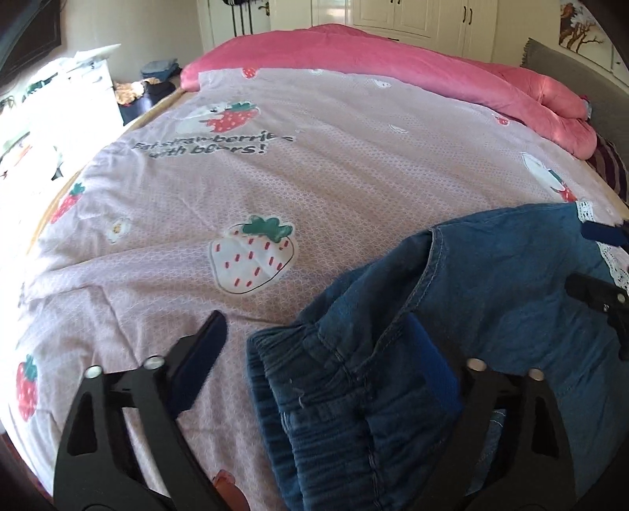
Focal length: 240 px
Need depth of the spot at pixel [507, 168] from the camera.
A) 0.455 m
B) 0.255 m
B) 0.255 m
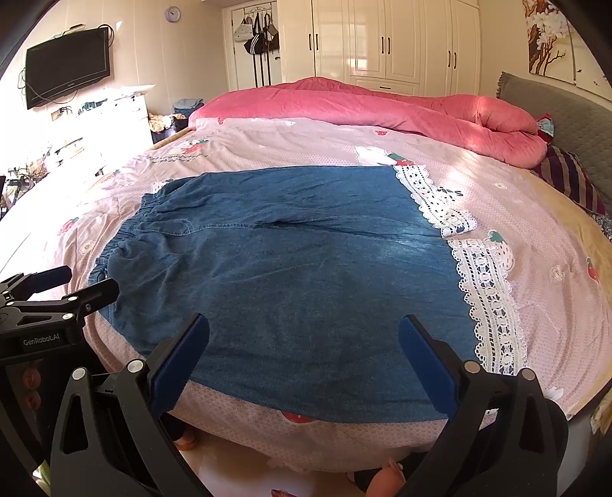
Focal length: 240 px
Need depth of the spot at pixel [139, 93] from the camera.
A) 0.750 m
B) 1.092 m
B) 1.092 m
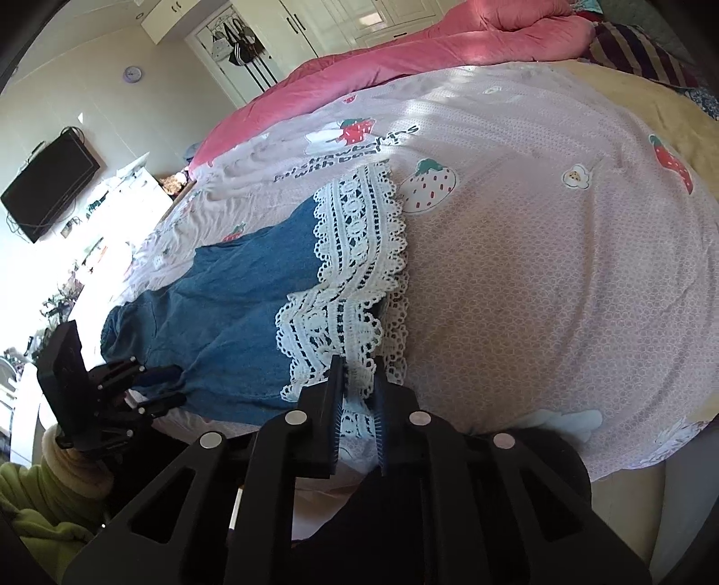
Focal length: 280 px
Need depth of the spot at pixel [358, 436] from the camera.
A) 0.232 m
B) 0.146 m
B) 0.146 m
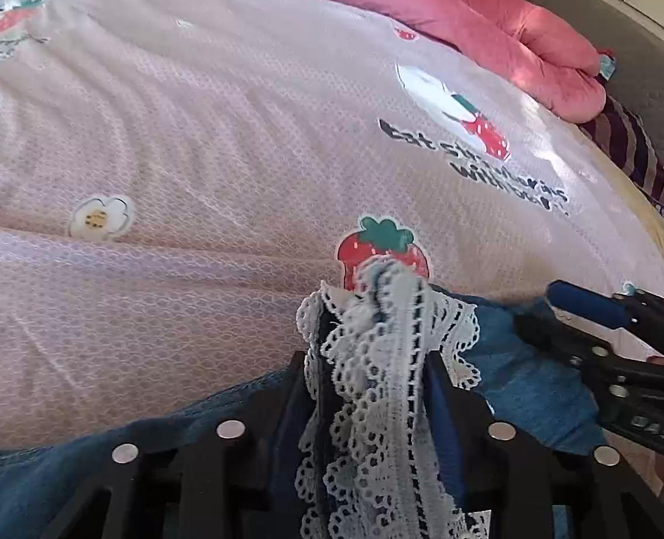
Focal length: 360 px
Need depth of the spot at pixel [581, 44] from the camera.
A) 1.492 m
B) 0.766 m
B) 0.766 m
